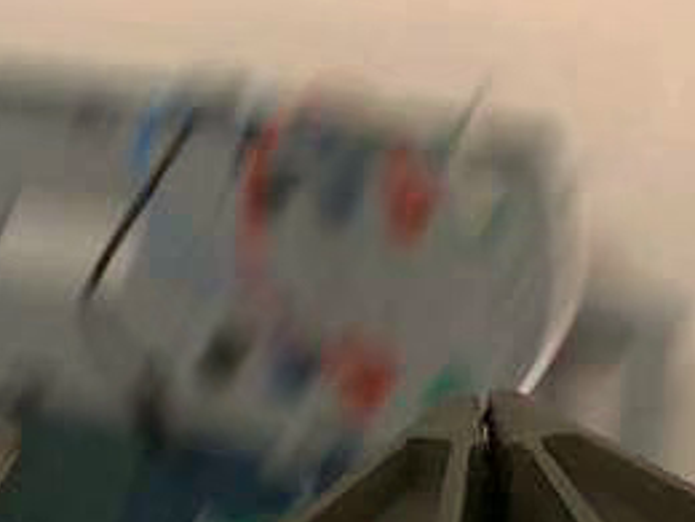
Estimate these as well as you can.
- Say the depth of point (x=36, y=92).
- 405 mm
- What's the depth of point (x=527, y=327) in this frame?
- 328 mm
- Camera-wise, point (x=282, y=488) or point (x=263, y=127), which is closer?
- point (x=282, y=488)
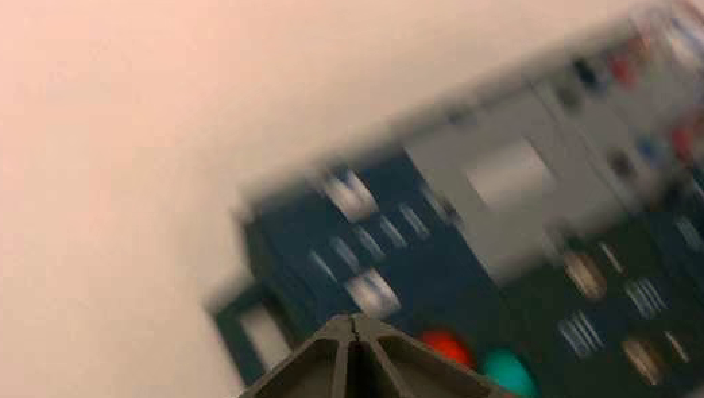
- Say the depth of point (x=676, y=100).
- 407 mm
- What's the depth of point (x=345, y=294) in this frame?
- 321 mm
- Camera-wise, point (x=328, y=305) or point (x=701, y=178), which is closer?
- point (x=328, y=305)
